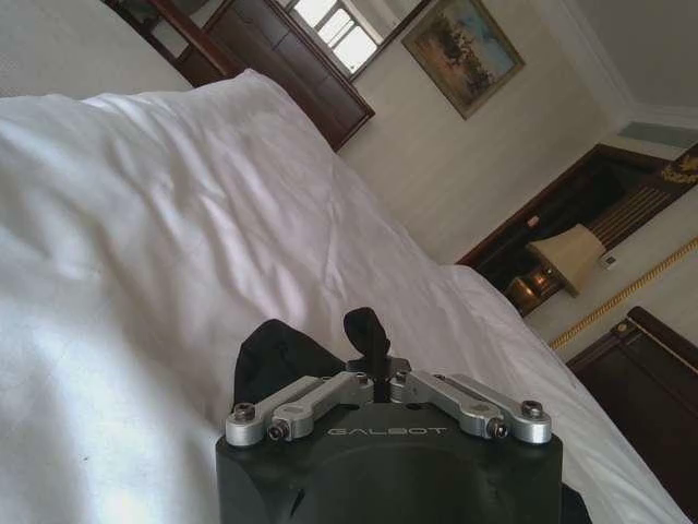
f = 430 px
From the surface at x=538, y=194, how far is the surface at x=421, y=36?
Roughly 1.67 meters

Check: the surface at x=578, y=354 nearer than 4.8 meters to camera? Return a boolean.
True

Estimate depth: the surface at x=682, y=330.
Roughly 2.07 meters

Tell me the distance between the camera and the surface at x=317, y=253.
Roughly 0.53 meters

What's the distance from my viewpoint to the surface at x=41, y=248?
Roughly 0.21 meters

